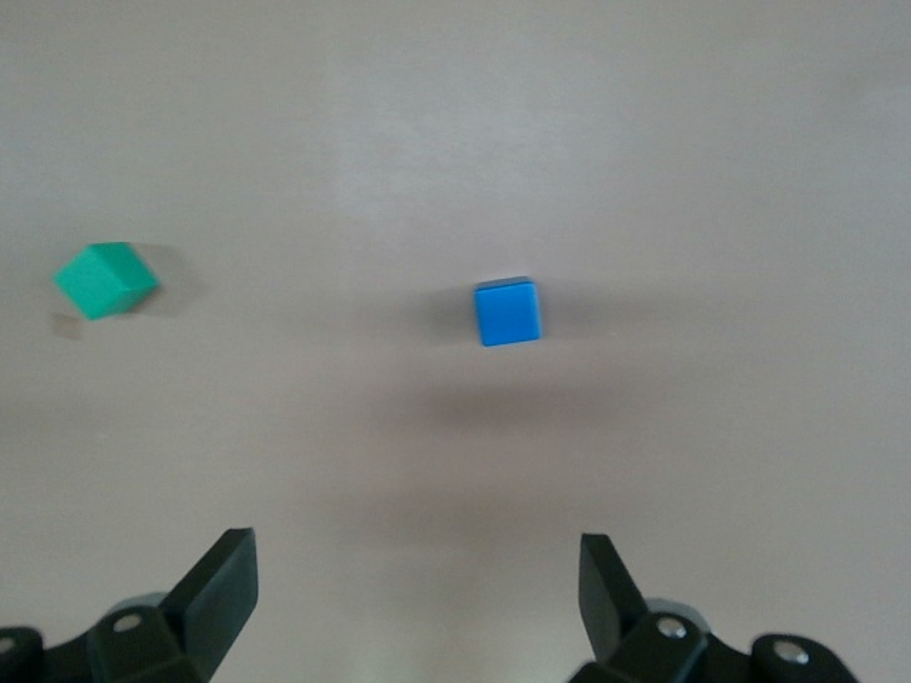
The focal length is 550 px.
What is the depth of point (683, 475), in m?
0.54
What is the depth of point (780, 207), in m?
0.47
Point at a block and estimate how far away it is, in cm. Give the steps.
Location: (106, 281)
Endpoints: (76, 304), (137, 255)
Size in pixels = √((137 - 76)² + (304 - 255)²) = 78 px
Physical size ≈ 6.7 cm
Distance from the camera = focal length · physical size / size in pixels = 550 · 6.7 / 78 = 47.2 cm
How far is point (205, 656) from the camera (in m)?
0.12
